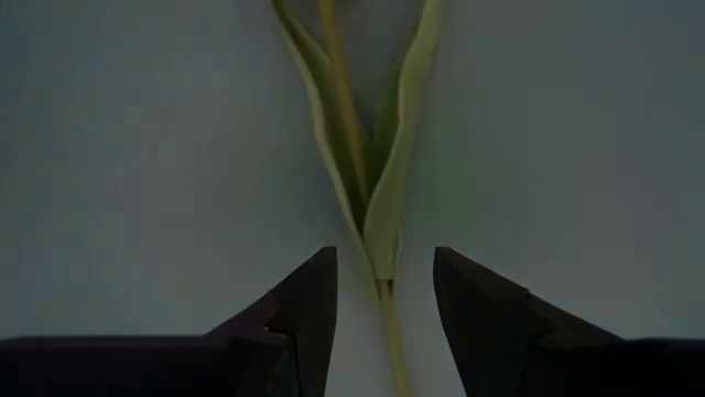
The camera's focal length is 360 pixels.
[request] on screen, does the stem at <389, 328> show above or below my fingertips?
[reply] below
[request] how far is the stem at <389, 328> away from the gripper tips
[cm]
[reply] 4.5 cm
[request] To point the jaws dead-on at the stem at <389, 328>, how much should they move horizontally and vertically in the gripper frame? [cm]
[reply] right 0.4 cm / down 4.0 cm
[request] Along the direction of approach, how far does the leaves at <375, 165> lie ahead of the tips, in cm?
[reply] 2.7 cm
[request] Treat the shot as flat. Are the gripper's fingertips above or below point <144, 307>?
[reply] above
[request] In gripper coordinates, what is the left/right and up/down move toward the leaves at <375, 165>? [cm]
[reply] left 0.3 cm / up 2.4 cm
